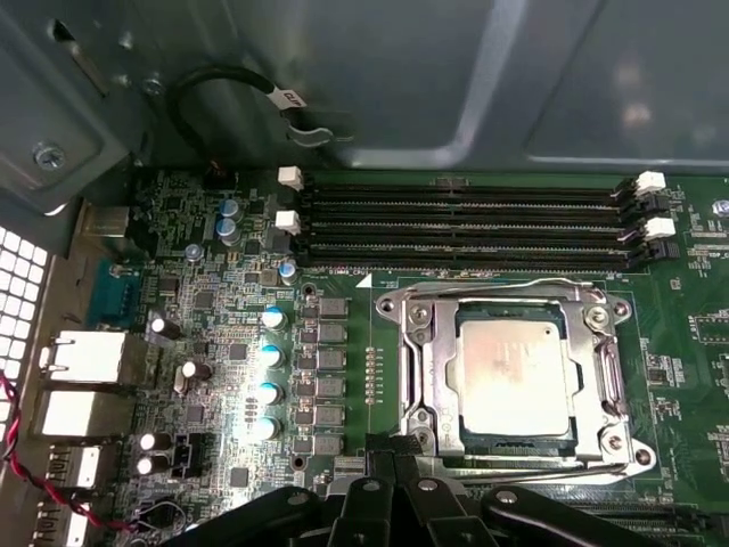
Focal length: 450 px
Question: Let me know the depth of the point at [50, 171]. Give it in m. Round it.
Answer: 0.13 metres or so.

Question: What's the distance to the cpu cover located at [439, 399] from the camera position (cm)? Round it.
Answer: Roughly 17 centimetres.

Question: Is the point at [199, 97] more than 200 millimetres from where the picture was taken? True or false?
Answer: false

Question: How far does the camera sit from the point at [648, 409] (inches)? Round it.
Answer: Estimated at 7 inches.

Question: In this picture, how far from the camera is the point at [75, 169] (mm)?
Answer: It's 139 millimetres away.

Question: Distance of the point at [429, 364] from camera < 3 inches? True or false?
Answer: false

